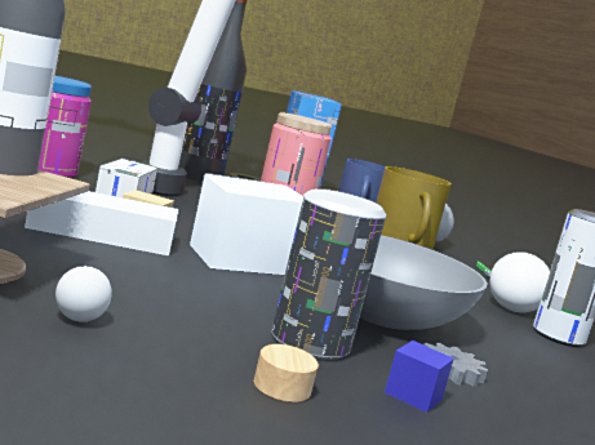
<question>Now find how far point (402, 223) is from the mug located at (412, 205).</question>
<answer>28 mm</answer>
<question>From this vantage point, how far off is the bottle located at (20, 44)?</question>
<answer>553 mm</answer>
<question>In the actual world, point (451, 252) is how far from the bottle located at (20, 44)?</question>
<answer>702 mm</answer>
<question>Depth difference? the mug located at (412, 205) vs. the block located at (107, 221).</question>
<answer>253 mm</answer>
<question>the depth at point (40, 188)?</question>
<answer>562 mm</answer>
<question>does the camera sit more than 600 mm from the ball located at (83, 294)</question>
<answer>no</answer>
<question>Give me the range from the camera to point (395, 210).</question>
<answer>976 mm</answer>
